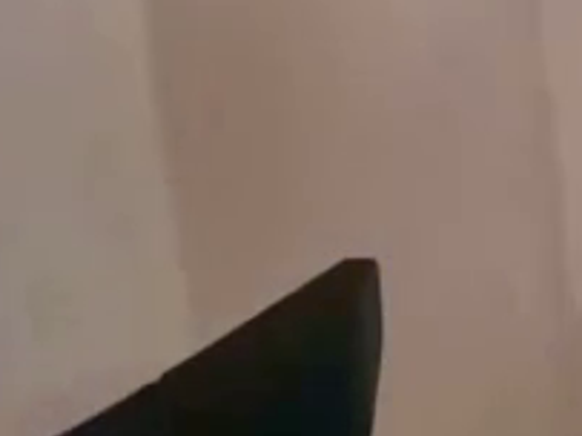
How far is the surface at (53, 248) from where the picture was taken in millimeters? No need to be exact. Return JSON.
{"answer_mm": 237}
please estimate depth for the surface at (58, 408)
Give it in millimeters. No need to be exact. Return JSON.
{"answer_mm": 245}
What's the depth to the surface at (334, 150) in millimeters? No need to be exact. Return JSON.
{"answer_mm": 233}
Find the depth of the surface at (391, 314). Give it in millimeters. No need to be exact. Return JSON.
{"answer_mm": 241}
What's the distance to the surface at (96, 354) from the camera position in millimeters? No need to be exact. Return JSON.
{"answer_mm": 243}
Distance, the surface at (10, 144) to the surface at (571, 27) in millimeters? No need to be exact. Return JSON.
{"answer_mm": 135}
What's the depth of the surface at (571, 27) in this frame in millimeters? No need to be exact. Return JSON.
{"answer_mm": 226}
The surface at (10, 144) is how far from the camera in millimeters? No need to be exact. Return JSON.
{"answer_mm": 233}
